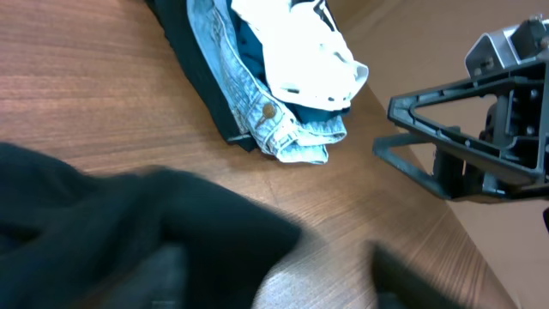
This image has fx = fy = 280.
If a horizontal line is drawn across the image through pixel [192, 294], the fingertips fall above it.
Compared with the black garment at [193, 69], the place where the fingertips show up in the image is lower.
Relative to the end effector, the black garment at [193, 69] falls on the left.
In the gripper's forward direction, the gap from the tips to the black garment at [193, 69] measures 0.301 m.
